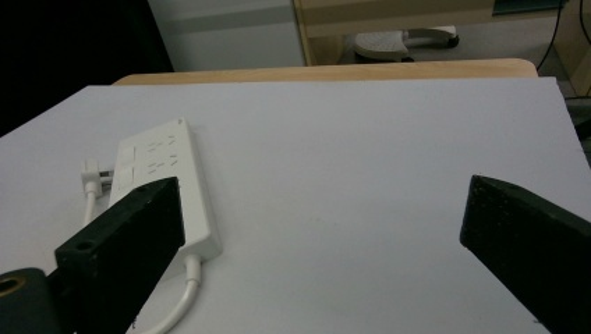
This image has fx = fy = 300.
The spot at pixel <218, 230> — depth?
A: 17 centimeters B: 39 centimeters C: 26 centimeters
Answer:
C
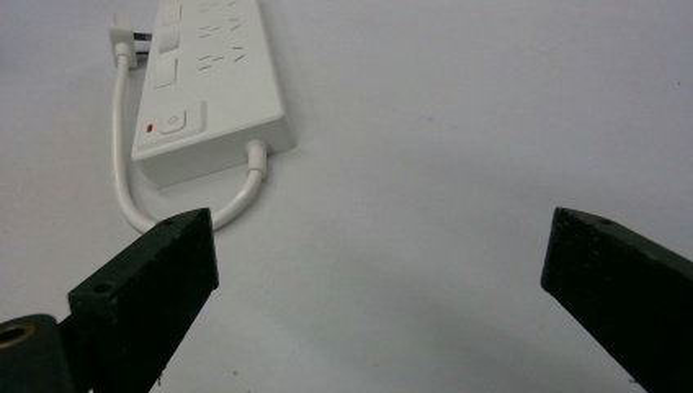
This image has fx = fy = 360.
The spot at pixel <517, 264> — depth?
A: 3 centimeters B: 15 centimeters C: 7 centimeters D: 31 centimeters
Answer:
B
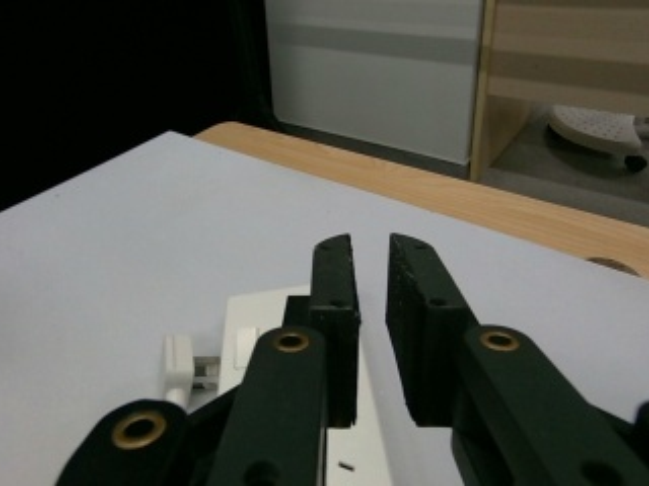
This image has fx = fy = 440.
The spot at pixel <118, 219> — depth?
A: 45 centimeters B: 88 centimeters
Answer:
A
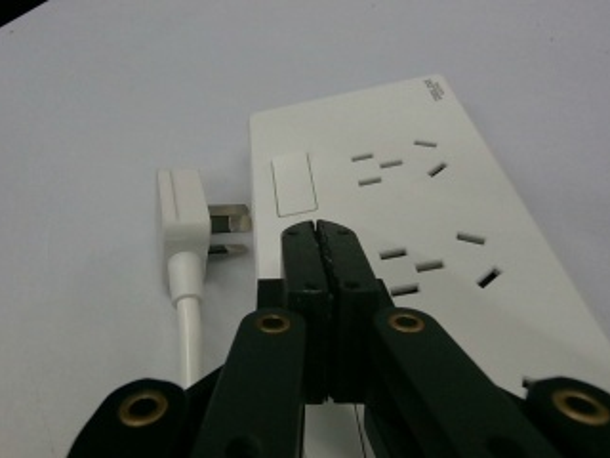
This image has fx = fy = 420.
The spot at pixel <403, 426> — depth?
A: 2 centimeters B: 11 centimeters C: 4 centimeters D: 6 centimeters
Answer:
D
